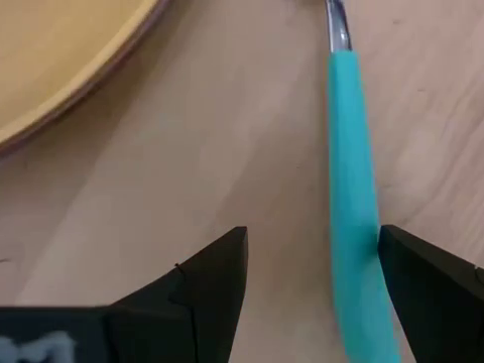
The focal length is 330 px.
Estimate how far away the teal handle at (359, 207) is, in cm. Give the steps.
Actual size ≈ 1.6 cm
Endpoints: (330, 212), (377, 205)
Apparent size = √((377 − 330)² + (212 − 205)²) = 48 px
Distance from the camera = focal length × actual size ÷ apparent size = 330 × 1.6 ÷ 48 = 11.0 cm
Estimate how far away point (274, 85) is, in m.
0.12
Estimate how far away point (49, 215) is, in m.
0.11
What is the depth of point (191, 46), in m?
0.12
